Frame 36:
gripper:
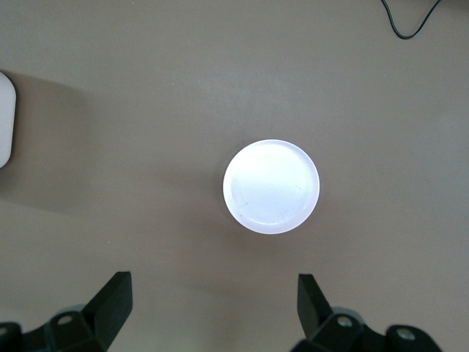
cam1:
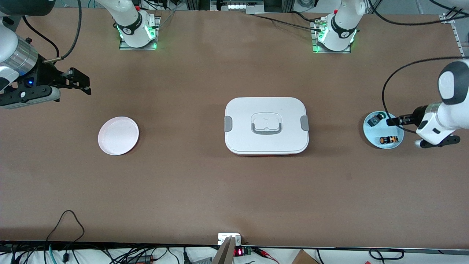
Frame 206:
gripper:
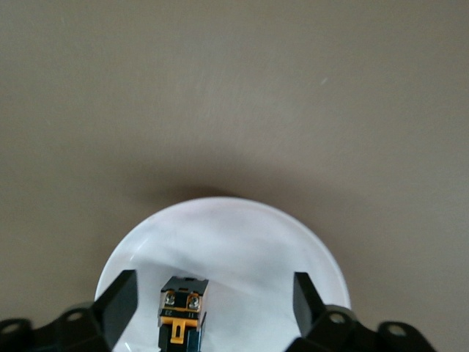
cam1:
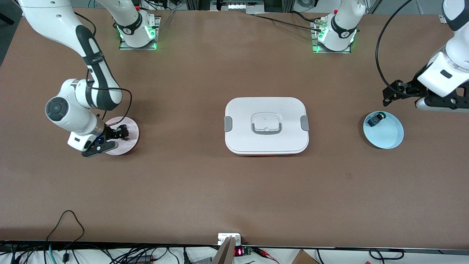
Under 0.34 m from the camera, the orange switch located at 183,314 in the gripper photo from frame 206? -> Yes
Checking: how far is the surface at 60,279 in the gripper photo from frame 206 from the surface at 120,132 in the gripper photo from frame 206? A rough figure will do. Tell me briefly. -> Looks like 0.13 m.
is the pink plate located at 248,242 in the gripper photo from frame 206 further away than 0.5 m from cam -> No
